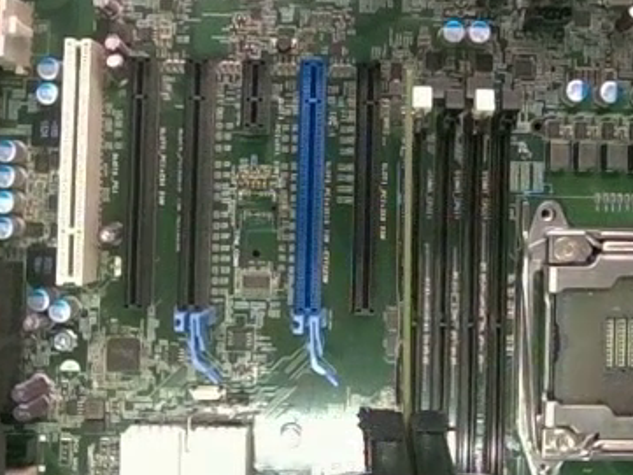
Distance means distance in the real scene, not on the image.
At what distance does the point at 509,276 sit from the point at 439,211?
3.5 centimetres

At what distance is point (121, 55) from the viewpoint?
0.250m

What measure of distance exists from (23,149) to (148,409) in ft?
0.345

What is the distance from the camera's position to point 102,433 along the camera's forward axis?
26.6cm

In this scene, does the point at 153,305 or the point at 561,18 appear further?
the point at 153,305

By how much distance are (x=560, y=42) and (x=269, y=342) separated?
6.13 inches

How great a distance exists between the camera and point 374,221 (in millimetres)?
254

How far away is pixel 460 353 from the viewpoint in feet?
0.836

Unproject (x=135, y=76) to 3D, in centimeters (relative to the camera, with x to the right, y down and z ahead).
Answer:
(-6.5, -5.8, 25.0)

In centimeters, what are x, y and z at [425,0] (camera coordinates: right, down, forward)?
(4.1, -8.9, 25.0)

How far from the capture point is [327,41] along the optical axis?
0.829 ft

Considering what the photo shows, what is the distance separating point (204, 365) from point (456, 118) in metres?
0.125

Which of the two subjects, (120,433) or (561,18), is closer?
(561,18)

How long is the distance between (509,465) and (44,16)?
0.785 ft

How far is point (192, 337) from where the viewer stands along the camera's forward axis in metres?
0.246

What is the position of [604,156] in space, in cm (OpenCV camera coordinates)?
(10.6, -3.0, 24.6)

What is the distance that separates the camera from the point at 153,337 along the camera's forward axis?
263 mm

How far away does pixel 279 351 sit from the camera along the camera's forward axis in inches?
10.23

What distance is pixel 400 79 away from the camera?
9.91 inches

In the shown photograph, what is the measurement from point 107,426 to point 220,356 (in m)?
0.048
